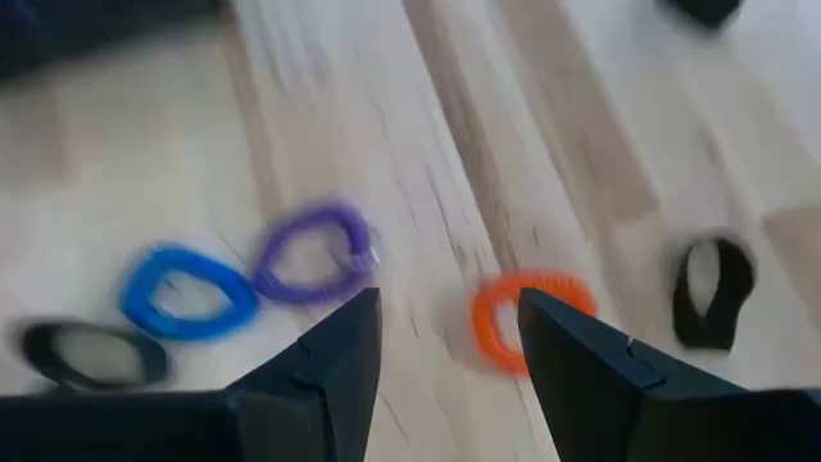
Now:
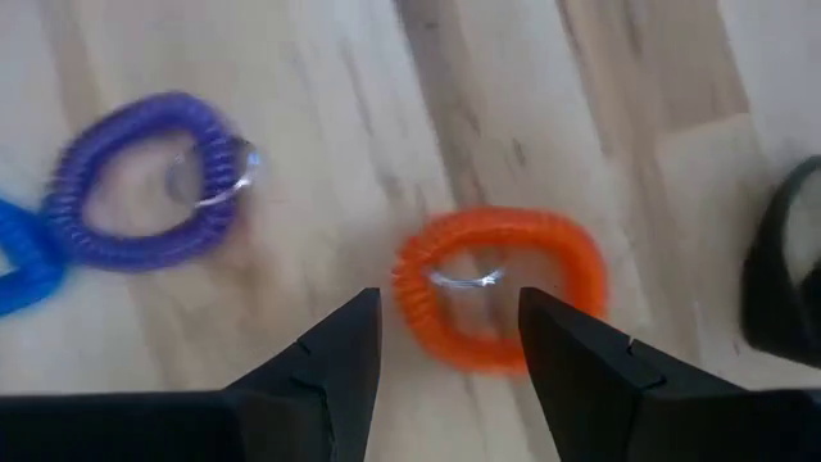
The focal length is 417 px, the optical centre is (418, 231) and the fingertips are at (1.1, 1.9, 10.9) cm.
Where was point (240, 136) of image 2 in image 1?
[369, 226]
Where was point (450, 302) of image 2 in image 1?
[501, 330]
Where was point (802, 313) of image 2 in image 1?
[708, 333]
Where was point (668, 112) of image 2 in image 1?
[617, 210]
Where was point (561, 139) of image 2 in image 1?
[558, 226]
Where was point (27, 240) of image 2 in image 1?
[238, 288]
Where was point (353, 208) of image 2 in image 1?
[440, 273]
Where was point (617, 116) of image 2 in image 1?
[589, 212]
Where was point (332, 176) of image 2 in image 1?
[426, 253]
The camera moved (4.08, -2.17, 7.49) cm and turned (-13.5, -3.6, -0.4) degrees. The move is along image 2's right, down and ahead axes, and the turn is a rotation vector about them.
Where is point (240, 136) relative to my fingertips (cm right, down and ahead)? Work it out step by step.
In image 1: (369, 226)
Lens distortion: small
Corrected for the turn = (369, 226) rotated by (13.5, 3.6, 0.4) degrees = (395, 126)
Shift in x = 395 - 240 = 155 px
Pixels from centre = 395 - 418 = -23 px
Depth = (focal length * move right - pixels from centre * move ahead) / shift = (417 * 4.08 - (-23) * 7.49) / 155 = (1701.36 - (-172.27)) / 155 = 1873.63 / 155 = 12.1 cm
Right of the camera = (x - centre x) * depth / focal length = (240 - 418) * 12.1 / 417 = -5.2 cm
Down from the camera = (y - centre y) * depth / focal length = (136 - 231) * 12.1 / 417 = -2.8 cm
From the fingertips = (right, down, depth) - fingertips = (-5.2, -2.8, 12.1) - (1.1, 1.9, 10.9) = (-6.3, -4.7, 1.2) cm
Is that point where the fingertips would close? no
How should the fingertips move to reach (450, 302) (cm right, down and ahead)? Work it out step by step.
In image 1: (501, 330)
Lens distortion: small
Corrected for the turn = (501, 330) rotated by (13.5, 3.6, 0.4) degrees = (526, 231)
Shift in x = 526 - 450 = 76 px
Pixels from centre = 526 - 418 = 108 px
Depth = (focal length * move right - pixels from centre * move ahead) / shift = (417 * 4.08 - 108 * 7.49) / 76 = (1701.36 - 808.92) / 76 = 892.44 / 76 = 11.7 cm
Right of the camera = (x - centre x) * depth / focal length = (450 - 418) * 11.7 / 417 = 0.9 cm
Down from the camera = (y - centre y) * depth / focal length = (302 - 231) * 11.7 / 417 = 2.0 cm
From the fingertips = (right, down, depth) - fingertips = (0.9, 2.0, 11.7) - (1.1, 1.9, 10.9) = (-0.2, 0.1, 0.8) cm
Is that point where the fingertips would close? maybe
